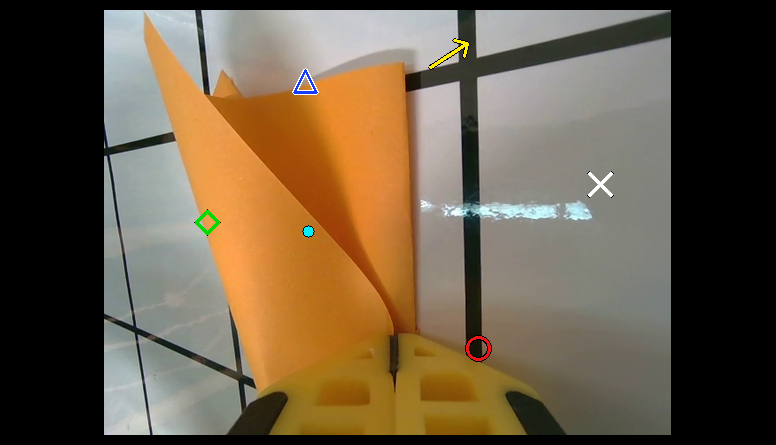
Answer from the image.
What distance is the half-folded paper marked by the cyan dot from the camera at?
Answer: roughly 9.1 cm
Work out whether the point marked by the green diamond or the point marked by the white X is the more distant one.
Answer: the point marked by the green diamond
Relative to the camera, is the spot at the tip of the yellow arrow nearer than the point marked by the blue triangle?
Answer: yep
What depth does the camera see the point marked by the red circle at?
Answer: roughly 8.3 cm
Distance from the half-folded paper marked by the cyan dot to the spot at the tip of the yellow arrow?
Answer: roughly 5.8 cm
